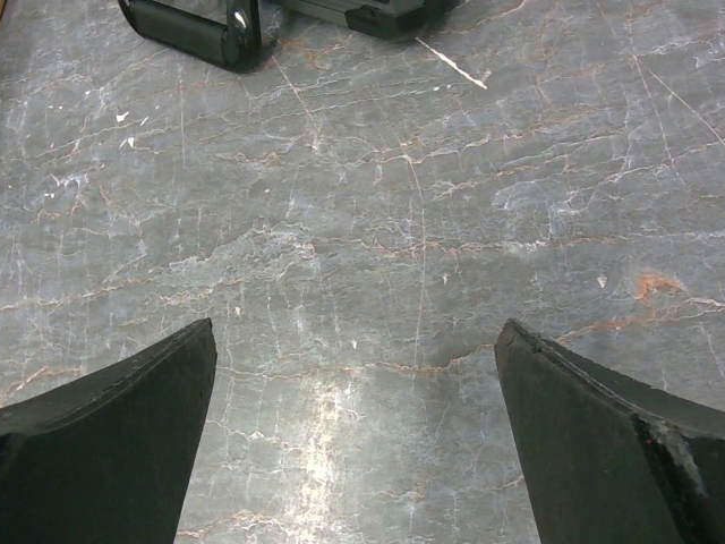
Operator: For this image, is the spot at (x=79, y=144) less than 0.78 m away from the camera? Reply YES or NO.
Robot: YES
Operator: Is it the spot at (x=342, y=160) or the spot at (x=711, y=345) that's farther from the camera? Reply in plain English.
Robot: The spot at (x=342, y=160), I'd say.
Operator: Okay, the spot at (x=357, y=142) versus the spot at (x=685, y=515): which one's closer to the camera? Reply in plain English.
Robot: I'd say the spot at (x=685, y=515).
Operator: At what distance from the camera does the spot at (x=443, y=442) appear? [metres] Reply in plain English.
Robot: That's 0.229 m.
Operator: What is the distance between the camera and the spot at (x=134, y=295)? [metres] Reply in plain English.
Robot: Looks like 0.305 m.
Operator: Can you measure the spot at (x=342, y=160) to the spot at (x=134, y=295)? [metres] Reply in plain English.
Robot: Roughly 0.155 m in a straight line.
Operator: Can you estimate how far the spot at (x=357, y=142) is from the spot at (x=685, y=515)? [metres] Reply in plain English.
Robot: Best guess: 0.251 m.
